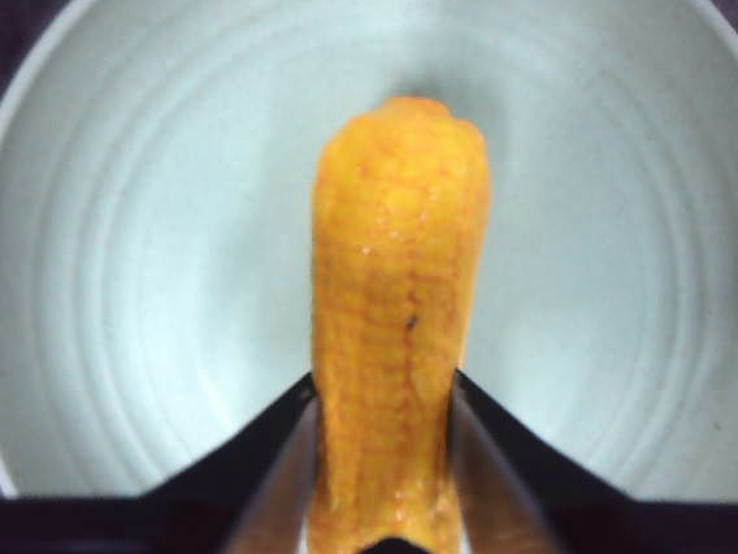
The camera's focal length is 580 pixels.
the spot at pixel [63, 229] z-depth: 142 millimeters
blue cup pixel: can't see any blue cup
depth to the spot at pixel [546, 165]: 154 millimeters
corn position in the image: [400, 290]
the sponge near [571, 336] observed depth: not visible
